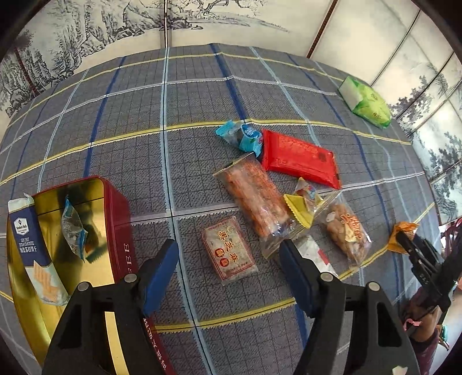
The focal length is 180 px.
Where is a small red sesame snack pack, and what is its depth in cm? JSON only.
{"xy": [230, 255], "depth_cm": 13.8}
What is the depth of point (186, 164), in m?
0.186
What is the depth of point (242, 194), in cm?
16.6
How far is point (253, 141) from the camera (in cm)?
17.9
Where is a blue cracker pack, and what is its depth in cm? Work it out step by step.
Position in the image: (242, 137)
Edge pixels: (221, 125), (261, 146)
Span in pixels = sqrt((261 - 221)^2 + (146 - 125)^2) = 45 px
Physical span: about 5.0 cm
Distance = focal length * physical span / span in pixels = 180 * 5.0 / 45 = 20.0 cm
